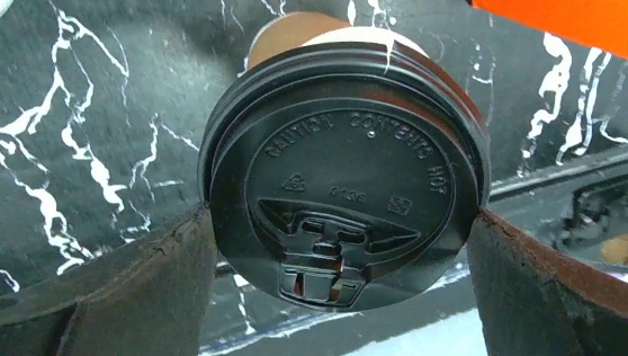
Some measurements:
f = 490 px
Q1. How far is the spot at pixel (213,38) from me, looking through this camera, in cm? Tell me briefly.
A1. Looks like 26.3 centimetres.

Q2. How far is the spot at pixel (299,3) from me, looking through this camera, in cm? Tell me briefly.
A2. Looks like 26.6 centimetres.

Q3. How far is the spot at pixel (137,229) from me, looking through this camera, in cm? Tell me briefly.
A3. Looks like 31.0 centimetres.

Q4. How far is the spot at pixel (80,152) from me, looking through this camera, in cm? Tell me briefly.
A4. Looks like 27.6 centimetres.

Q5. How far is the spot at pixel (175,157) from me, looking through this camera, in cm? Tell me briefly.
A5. Looks like 29.3 centimetres.

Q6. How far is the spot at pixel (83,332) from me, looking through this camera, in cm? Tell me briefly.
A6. Looks like 7.5 centimetres.

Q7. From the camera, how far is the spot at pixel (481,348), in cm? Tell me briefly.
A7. Maybe 49.2 centimetres.

